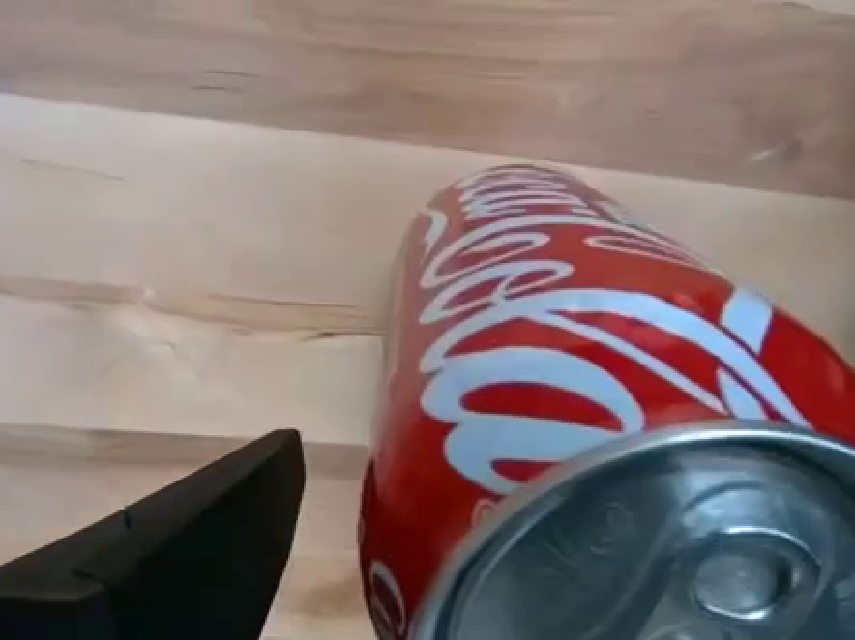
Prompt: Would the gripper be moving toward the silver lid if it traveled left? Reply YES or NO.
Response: NO

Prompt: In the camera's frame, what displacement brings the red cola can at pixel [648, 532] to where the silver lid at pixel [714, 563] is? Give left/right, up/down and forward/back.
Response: right 0.7 cm, down 0.4 cm, forward 0.2 cm

